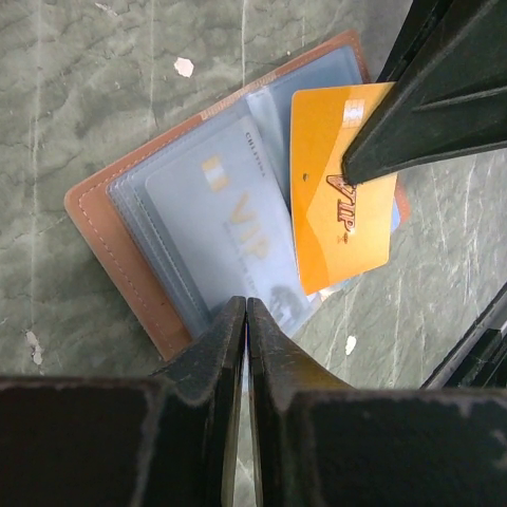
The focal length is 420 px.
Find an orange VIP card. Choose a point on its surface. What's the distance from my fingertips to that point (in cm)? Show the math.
Where the fingertips would meet: pixel (251, 308), depth ≈ 14.9 cm
Orange VIP card: pixel (341, 221), depth ≈ 18.0 cm
Forward = object depth - fingertip depth = 18.0 - 14.9 = 3.1 cm
Right of the fingertips ≈ 3.9 cm
Down from the fingertips ≈ -3.4 cm
Straight-line distance = sqrt(forward^2 + right^2 + down^2) = sqrt(3.1^2 + 3.9^2 + (-3.4)^2) = 6.0 cm
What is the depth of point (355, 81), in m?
0.191
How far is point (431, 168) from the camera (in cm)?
26.8
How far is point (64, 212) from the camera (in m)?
0.124
